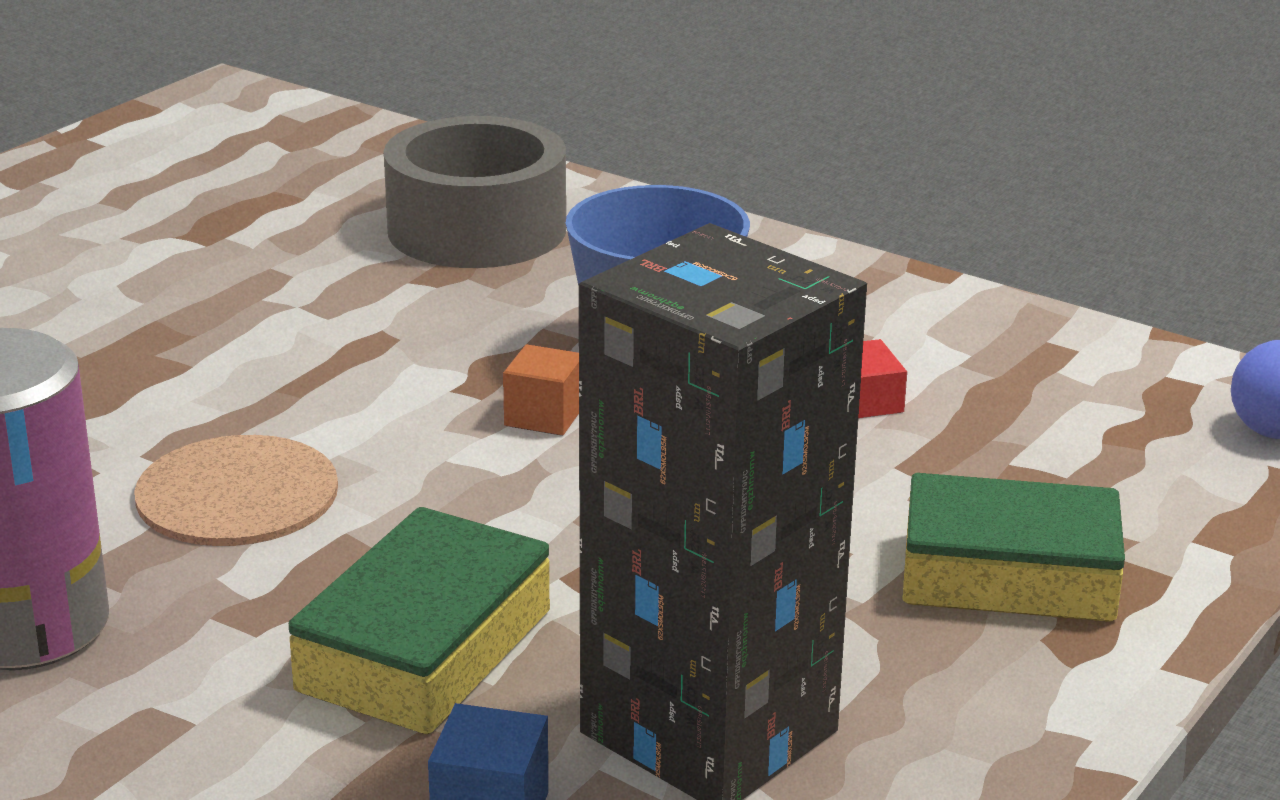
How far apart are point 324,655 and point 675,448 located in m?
0.183

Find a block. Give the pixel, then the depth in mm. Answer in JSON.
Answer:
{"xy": [542, 390], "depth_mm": 1043}

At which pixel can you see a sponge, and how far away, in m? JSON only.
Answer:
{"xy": [1014, 547], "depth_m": 0.912}

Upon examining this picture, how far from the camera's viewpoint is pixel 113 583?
940 millimetres

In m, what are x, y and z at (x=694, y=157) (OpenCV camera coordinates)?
(0.080, -0.355, 3.284)

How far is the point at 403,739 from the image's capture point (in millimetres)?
849

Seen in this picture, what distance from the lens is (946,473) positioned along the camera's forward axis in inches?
40.38

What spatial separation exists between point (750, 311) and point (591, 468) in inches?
3.55

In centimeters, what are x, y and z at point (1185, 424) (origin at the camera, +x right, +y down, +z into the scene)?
(25.9, 1.2, 106.8)

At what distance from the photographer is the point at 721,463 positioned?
74.4 cm

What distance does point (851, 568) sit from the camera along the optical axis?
95.6cm

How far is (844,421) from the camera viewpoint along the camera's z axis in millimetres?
783

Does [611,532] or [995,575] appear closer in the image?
[611,532]

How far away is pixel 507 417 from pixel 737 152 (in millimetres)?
2286

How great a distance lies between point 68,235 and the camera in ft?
4.073

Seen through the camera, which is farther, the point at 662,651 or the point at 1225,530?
the point at 1225,530

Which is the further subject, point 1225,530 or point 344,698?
point 1225,530

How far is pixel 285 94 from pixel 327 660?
65.5cm

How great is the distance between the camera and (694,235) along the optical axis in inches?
31.28
